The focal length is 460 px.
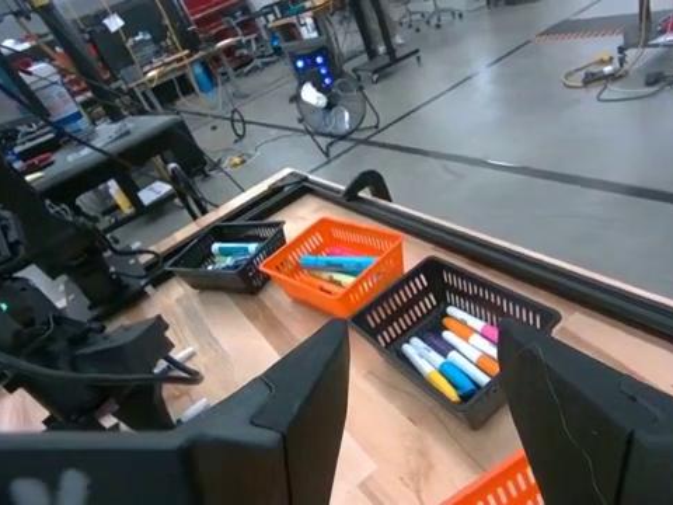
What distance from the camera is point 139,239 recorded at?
335.8 cm

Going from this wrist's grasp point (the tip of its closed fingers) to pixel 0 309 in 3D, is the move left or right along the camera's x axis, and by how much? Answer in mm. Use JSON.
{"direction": "left", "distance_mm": 233}

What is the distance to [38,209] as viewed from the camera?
2.049ft

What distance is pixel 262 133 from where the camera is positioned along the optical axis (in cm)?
449.7

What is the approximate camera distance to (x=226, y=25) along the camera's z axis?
199.13 inches

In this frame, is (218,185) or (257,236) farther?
(218,185)

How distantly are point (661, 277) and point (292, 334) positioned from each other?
1445 millimetres

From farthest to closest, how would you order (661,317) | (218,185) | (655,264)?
(218,185) > (655,264) > (661,317)

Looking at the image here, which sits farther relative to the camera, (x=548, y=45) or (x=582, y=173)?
(x=548, y=45)

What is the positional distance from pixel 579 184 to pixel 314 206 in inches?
67.44

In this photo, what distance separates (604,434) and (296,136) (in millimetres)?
4151

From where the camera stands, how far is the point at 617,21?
11.664ft

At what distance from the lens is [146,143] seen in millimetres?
1155

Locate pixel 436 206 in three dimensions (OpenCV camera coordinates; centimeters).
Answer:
(52.1, -23.5, 231.2)

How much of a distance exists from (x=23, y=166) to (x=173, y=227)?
80.10 inches

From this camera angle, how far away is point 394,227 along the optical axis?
24.50 inches

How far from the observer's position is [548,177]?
84.46 inches

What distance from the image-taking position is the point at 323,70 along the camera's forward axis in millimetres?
4361

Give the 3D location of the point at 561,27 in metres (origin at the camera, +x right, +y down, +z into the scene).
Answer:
(2.072, -2.075, 3.986)

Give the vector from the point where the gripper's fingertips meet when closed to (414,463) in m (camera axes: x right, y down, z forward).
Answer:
(0.038, 0.140, 0.229)

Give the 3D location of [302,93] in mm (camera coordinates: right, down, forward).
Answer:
(-252, -1207, 3489)

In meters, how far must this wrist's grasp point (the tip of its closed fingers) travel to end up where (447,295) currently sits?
0.351

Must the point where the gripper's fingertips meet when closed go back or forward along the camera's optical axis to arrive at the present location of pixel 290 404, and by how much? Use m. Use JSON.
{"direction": "back", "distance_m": 0.041}

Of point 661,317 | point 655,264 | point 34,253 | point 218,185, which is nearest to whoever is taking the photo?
point 661,317

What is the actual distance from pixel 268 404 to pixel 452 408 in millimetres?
291

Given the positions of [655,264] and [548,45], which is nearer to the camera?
[655,264]

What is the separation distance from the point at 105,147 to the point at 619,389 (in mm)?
1256
